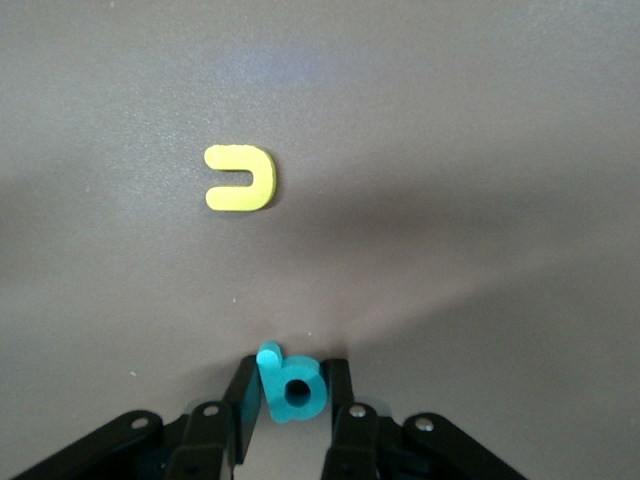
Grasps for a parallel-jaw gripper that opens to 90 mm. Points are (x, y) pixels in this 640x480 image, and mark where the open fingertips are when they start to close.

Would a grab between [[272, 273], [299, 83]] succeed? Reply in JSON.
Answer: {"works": false, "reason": "slips"}

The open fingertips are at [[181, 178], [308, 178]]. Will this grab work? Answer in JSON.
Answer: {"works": true}

